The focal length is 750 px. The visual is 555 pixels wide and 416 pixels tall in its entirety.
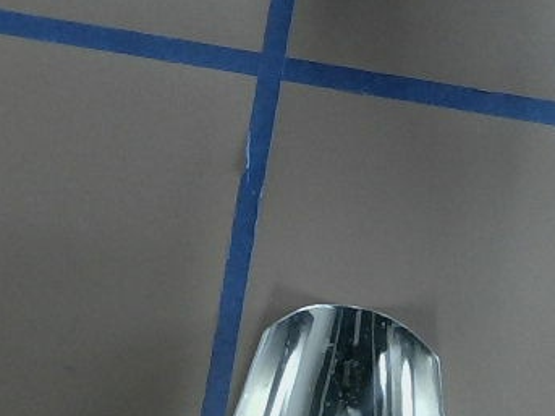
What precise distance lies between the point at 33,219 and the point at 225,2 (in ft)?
0.40

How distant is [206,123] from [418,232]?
99 millimetres

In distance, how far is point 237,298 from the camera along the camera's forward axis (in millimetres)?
312

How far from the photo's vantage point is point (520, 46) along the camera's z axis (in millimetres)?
314

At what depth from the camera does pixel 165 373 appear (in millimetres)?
311

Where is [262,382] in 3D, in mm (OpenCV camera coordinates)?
(-6, 70, 298)

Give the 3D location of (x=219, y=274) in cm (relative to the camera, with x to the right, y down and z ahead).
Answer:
(-2.4, 2.8, 31.2)

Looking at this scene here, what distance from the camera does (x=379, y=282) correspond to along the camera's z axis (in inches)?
12.21

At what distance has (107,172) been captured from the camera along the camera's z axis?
316 millimetres

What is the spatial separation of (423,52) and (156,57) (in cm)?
11.1

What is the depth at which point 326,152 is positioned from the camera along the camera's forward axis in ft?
1.03

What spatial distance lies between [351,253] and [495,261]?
61 millimetres

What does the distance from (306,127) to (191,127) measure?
48 mm

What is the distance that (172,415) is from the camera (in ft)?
1.02

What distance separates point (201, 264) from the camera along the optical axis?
0.31m

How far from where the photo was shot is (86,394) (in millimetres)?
311

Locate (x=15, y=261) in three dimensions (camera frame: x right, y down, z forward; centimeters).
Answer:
(-10.8, 2.2, 31.5)

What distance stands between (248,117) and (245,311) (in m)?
0.08
